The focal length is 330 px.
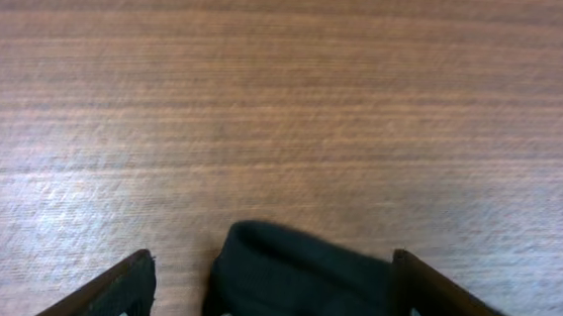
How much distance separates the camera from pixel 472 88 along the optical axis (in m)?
0.159

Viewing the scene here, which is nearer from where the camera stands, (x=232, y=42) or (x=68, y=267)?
(x=68, y=267)

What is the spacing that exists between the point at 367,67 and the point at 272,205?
0.259ft

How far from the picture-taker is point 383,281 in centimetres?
13.3

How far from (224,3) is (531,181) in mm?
165

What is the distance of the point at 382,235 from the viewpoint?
138mm

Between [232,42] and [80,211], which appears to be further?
[232,42]

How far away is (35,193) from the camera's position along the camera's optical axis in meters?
0.126

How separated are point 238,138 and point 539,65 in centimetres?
15.7

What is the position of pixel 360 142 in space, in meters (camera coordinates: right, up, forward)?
(0.035, 0.007, 0.146)

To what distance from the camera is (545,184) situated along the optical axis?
15.2cm

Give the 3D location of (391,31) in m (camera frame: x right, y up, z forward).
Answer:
(0.054, 0.062, 0.161)

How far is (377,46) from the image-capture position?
0.158 metres

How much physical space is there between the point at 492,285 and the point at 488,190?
4.0 cm

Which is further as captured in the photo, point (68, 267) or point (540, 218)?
point (540, 218)

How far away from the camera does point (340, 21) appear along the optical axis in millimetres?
159

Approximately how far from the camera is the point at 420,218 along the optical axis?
14.2cm

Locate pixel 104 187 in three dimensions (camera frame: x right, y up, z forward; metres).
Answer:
(-0.071, -0.012, 0.130)

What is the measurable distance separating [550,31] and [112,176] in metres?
0.226

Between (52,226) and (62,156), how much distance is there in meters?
0.028

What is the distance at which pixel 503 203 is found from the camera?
0.148 metres
